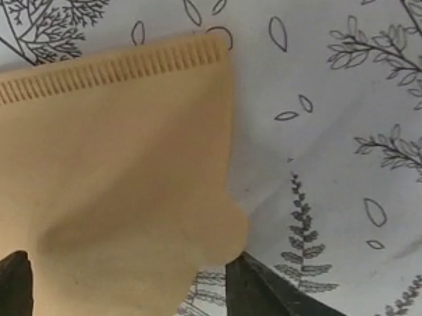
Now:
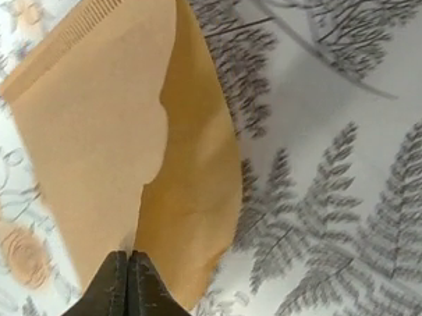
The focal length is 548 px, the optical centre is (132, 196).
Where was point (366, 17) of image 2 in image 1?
[59, 15]
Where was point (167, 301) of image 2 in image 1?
on the gripper
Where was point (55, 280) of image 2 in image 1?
out of view
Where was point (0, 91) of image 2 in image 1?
out of view
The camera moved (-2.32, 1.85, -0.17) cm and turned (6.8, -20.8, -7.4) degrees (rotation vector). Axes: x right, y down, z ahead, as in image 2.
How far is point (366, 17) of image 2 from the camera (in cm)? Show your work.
In image 1: (59, 15)
Lens distortion: small
Without the rotation = (59, 15) rotated by (-6.8, 20.8, 7.4) degrees = (279, 87)
Parallax in x = 279 - 366 = -87 px
Pixels from centre = 279 - 132 = 147 px
Depth = (focal length · move right - pixels from centre · move ahead) / parallax = (548 · (-2.32) - 147 · (-0.17)) / (-87) = (-1271.36 - (-24.99)) / (-87) = -1246.37 / (-87) = 14.3 cm
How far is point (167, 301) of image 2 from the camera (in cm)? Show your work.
In image 1: it moves with the camera, so can't triangulate
Estimated depth ≈ 10.4 cm
